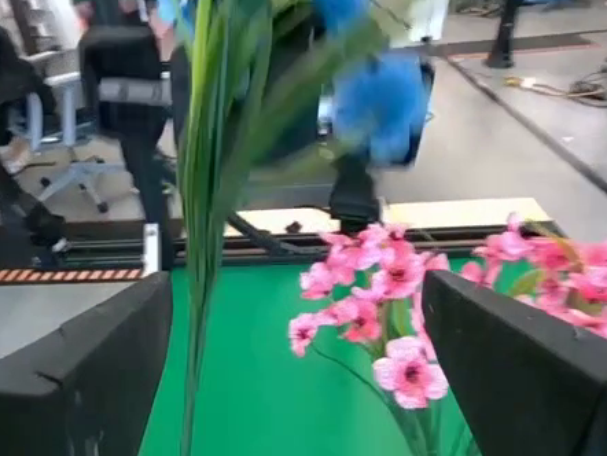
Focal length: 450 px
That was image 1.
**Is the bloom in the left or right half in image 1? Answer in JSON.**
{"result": "right"}

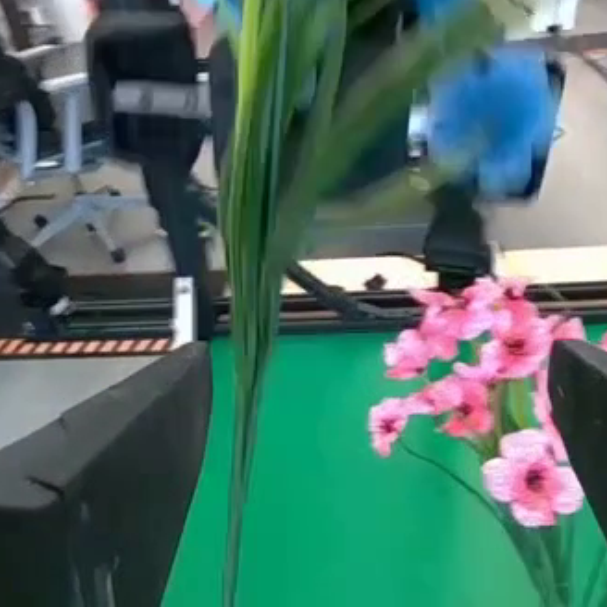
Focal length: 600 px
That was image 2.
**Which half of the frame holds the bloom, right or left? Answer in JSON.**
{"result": "right"}

